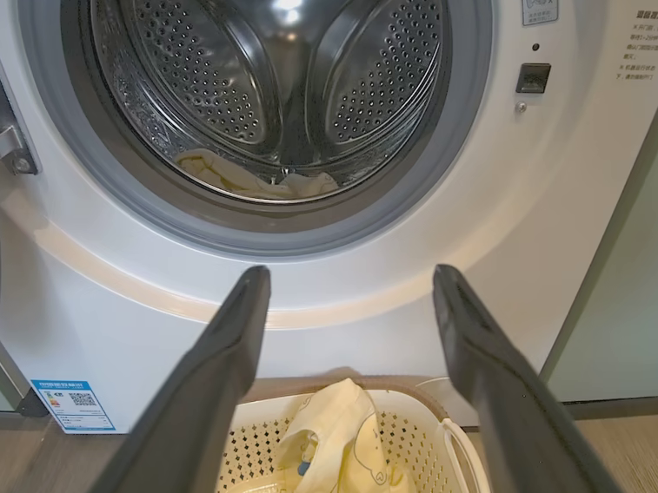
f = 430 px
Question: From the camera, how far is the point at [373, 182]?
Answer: 38.3 centimeters

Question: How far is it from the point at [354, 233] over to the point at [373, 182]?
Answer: 4.9 centimeters

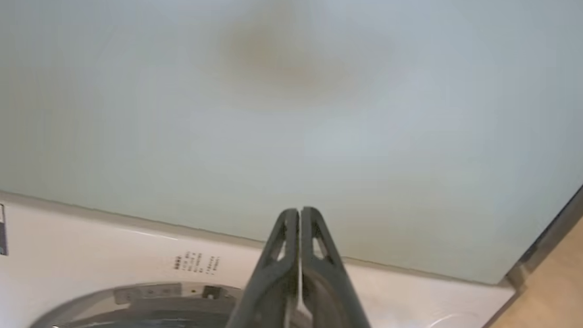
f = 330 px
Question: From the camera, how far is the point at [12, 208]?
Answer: 29.4 centimeters

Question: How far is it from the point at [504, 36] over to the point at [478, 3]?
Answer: 4.2 centimeters

